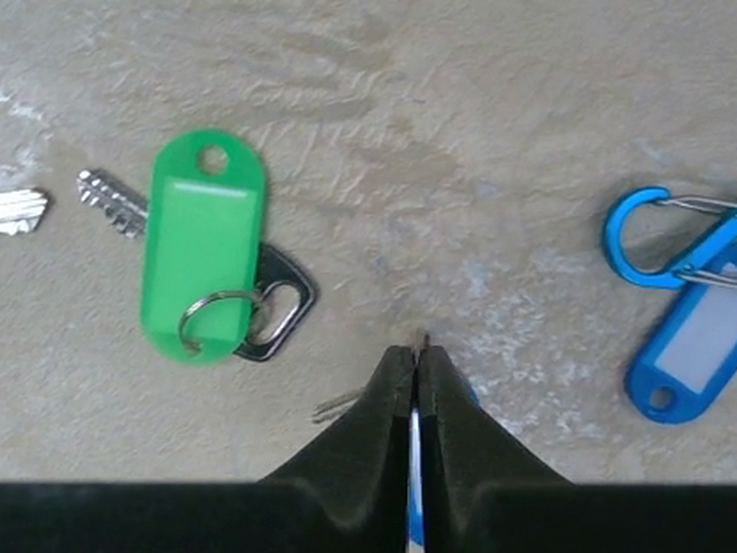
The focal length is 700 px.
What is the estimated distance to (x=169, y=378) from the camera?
155 mm

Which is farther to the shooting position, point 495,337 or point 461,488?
point 495,337

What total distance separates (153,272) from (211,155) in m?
0.026

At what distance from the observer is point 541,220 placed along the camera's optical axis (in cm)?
15.3

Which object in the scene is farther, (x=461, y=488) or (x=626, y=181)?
(x=626, y=181)

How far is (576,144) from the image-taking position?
0.488 ft

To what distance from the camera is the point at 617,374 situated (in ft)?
0.540

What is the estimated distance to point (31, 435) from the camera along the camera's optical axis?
0.156 meters

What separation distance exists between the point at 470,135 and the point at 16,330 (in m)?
0.103

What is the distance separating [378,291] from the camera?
0.154 meters

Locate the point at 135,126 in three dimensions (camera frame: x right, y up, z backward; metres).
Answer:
(-0.046, 0.029, -0.141)

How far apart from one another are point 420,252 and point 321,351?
31 millimetres

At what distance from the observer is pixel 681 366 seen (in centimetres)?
16.1

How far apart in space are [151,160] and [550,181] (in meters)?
0.083

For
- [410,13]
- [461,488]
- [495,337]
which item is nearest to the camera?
[461,488]

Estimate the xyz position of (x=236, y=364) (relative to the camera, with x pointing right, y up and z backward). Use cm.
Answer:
(-2.9, -1.9, -15.6)

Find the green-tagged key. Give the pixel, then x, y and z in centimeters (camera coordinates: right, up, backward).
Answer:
[201,243], at (-3.3, 0.7, -14.3)

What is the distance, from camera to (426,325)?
0.515 feet
